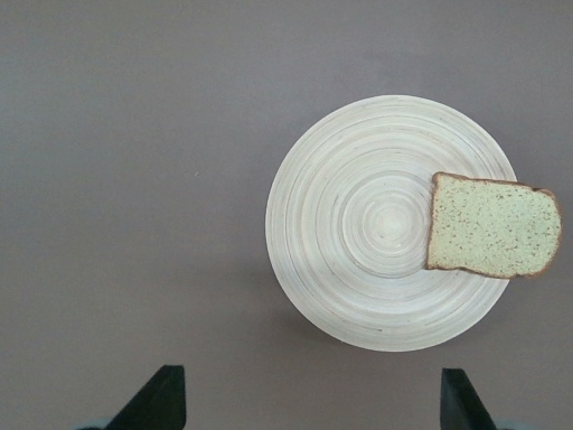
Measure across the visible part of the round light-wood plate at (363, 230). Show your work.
Physical span ≈ 29.9 cm
Edges: (379, 351), (397, 95)
Apparent span = √((397 - 379)² + (351 - 95)²) = 257 px
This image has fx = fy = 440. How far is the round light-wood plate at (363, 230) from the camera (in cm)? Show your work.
Depth = focal length × physical span / apparent span = 440 × 29.9 / 257 = 51.2 cm
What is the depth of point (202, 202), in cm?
54.0
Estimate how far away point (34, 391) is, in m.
0.562
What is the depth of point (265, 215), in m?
0.541
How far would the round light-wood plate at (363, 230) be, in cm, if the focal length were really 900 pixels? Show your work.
Depth = focal length × physical span / apparent span = 900 × 29.9 / 257 = 104.7 cm
